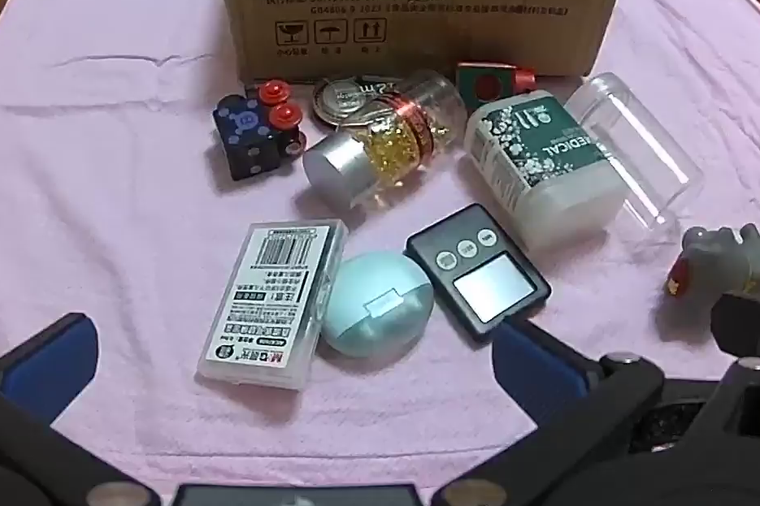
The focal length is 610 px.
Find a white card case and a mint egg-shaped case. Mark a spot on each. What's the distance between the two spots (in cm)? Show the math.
White card case: pixel (274, 305), depth ≈ 27.7 cm
Mint egg-shaped case: pixel (375, 303), depth ≈ 27.5 cm
Gap in the image plane ≈ 4.7 cm
Depth gap = 27.7 - 27.5 = 0.2 cm
Distance = sqrt(gap in the image plane^2 + depth gap^2) = sqrt(4.7^2 + 0.2^2) = 4.7 cm
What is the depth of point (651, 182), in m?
0.306
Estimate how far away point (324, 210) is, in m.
0.336
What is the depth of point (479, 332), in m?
0.279
